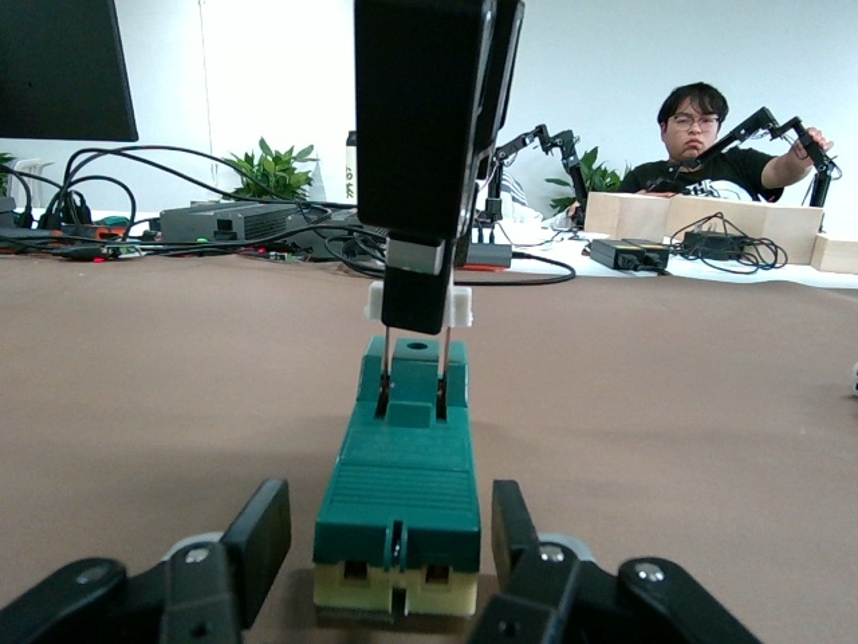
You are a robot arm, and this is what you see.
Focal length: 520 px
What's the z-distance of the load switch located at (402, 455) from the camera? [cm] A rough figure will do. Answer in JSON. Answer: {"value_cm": 16}
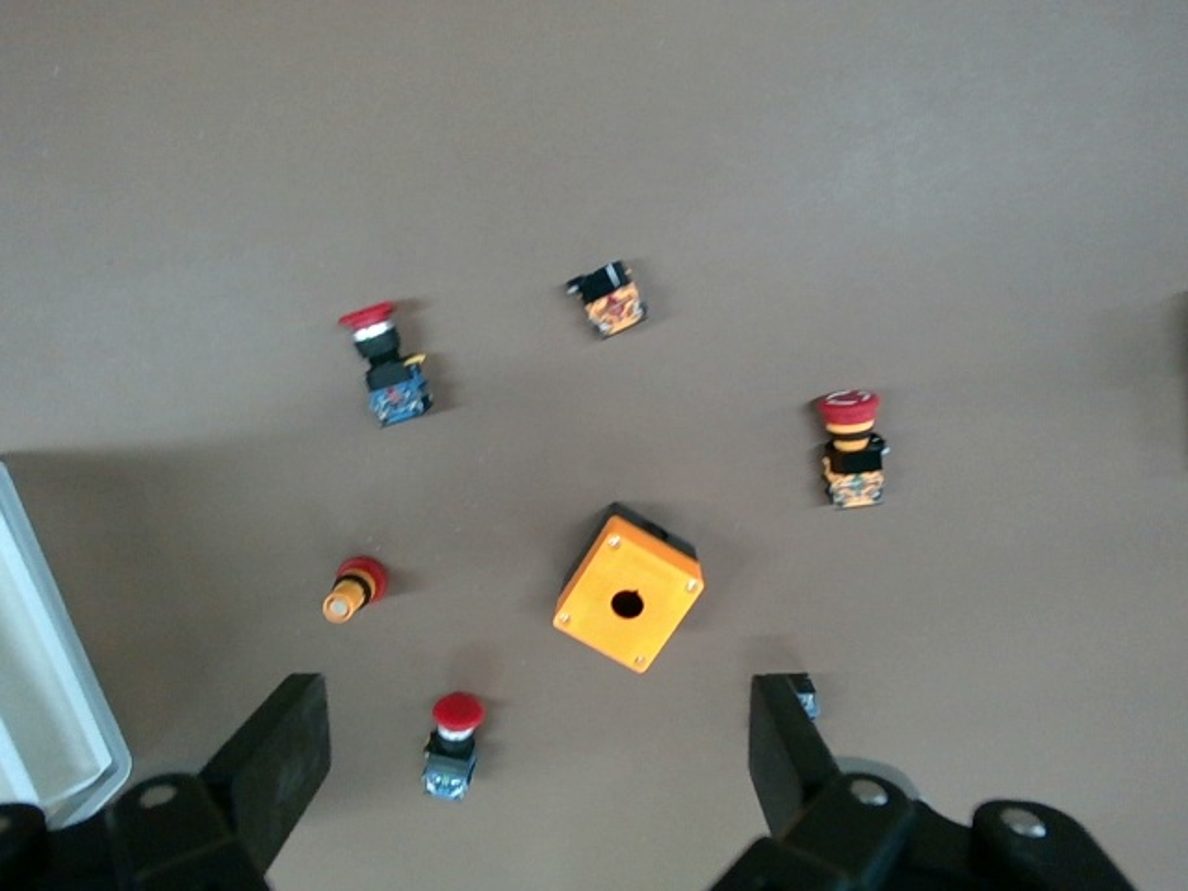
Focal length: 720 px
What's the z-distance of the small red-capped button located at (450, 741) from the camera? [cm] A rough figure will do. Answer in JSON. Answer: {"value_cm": 55}
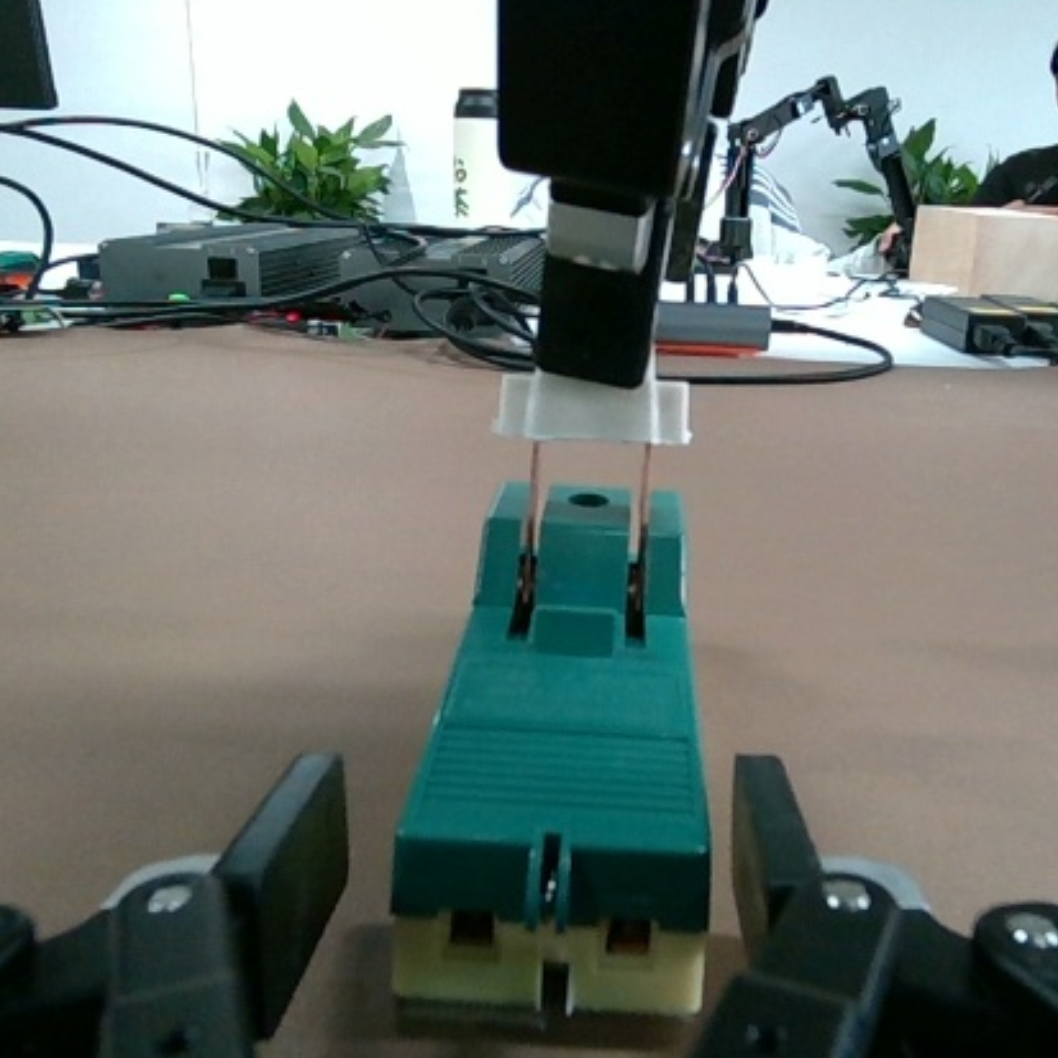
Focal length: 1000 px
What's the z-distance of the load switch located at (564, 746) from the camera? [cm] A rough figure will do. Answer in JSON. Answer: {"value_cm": 15}
